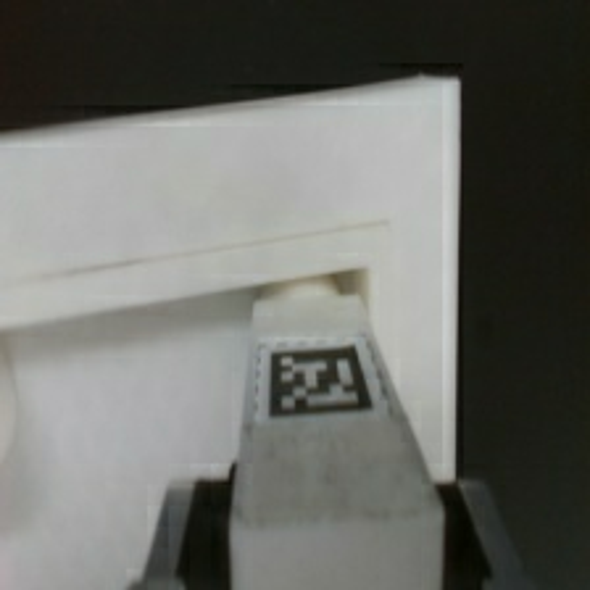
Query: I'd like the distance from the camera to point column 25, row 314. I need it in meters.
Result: 0.115 m
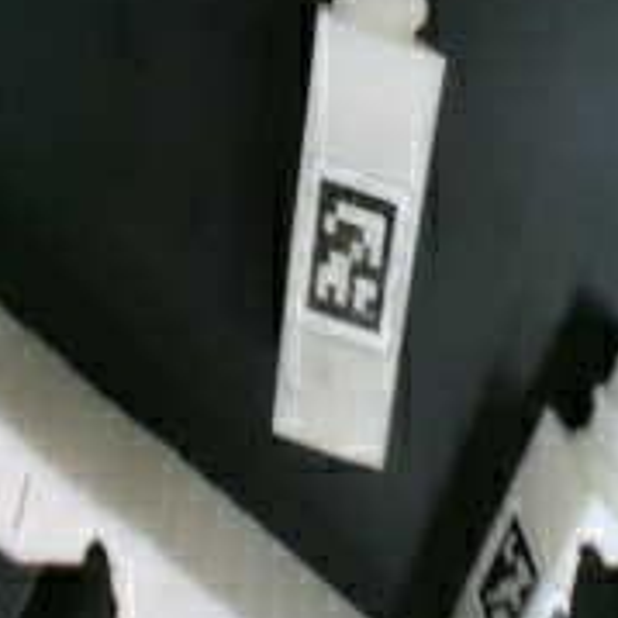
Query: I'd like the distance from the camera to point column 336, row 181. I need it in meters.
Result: 0.134 m
